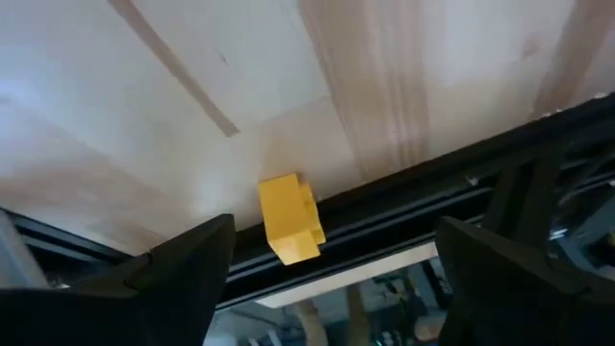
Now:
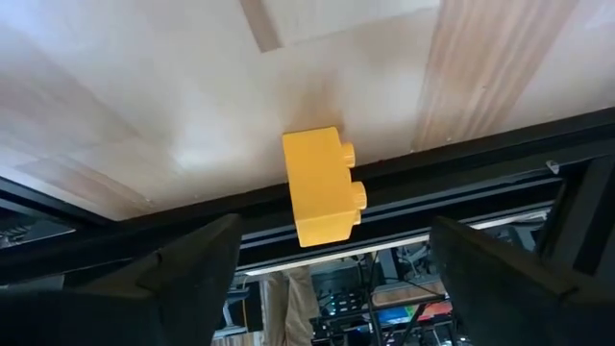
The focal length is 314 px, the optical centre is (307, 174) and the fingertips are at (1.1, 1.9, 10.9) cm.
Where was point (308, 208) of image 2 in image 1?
[276, 231]
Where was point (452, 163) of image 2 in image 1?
[397, 187]
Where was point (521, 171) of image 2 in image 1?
[449, 186]
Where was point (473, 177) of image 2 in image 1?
[414, 196]
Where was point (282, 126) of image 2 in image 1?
[258, 178]
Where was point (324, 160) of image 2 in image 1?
[288, 198]
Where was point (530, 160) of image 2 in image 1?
[454, 177]
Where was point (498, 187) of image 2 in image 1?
[439, 201]
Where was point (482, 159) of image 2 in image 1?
[420, 181]
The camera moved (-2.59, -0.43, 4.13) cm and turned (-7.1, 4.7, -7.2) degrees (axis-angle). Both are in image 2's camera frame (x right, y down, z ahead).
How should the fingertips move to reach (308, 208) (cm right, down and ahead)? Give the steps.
In image 1: (276, 231)
Lens distortion: small
Corrected for the turn = (276, 231) rotated by (7.1, -4.7, 7.2) degrees = (246, 186)
Shift in x = 246 - 308 = -62 px
Pixels from centre = 246 - 307 = -61 px
Depth = (focal length * move right - pixels from centre * move ahead) / shift = (314 * (-2.59) - (-61) * 4.13) / (-62) = (-813.26 - (-251.93)) / (-62) = -561.33 / (-62) = 9.1 cm
Right of the camera = (x - centre x) * depth / focal length = (308 - 307) * 9.1 / 314 = 0.0 cm
Down from the camera = (y - centre y) * depth / focal length = (208 - 174) * 9.1 / 314 = 1.0 cm
From the fingertips = (right, down, depth) - fingertips = (0.0, 1.0, 9.1) - (1.1, 1.9, 10.9) = (-1.1, -0.9, -1.8) cm
Is that point where the fingertips would close? maybe
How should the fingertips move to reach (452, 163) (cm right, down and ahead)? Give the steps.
In image 1: (397, 187)
Lens distortion: small
Corrected for the turn = (397, 187) rotated by (7.1, -4.7, 7.2) degrees = (370, 158)
Shift in x = 370 - 452 = -82 px
Pixels from centre = 370 - 307 = 63 px
Depth = (focal length * move right - pixels from centre * move ahead) / shift = (314 * (-2.59) - 63 * 4.13) / (-82) = (-813.26 - 260.19) / (-82) = -1073.45 / (-82) = 13.1 cm
Right of the camera = (x - centre x) * depth / focal length = (452 - 307) * 13.1 / 314 = 6.0 cm
Down from the camera = (y - centre y) * depth / focal length = (163 - 174) * 13.1 / 314 = -0.5 cm
From the fingertips = (right, down, depth) - fingertips = (6.0, -0.5, 13.1) - (1.1, 1.9, 10.9) = (4.9, -2.4, 2.2) cm
Is that point where the fingertips would close? no
